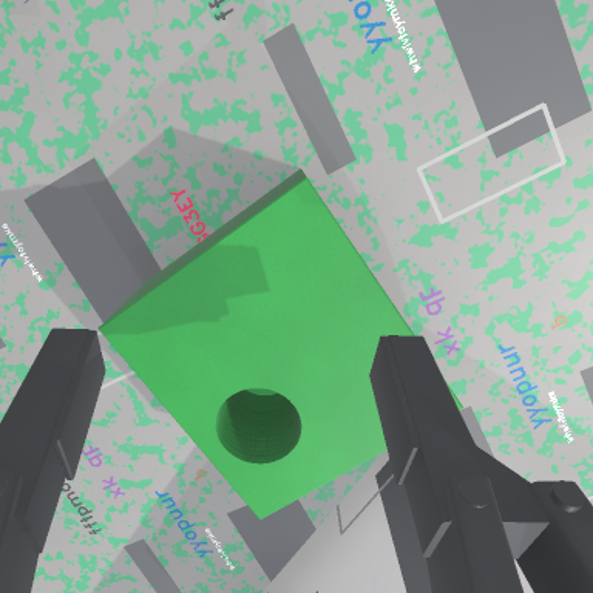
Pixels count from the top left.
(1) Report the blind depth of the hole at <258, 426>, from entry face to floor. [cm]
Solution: 4.8
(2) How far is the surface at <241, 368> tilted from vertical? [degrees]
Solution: 90
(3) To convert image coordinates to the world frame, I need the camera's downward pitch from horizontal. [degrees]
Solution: 73
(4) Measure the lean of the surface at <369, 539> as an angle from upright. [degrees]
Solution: 0
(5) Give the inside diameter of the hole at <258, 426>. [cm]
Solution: 2.9
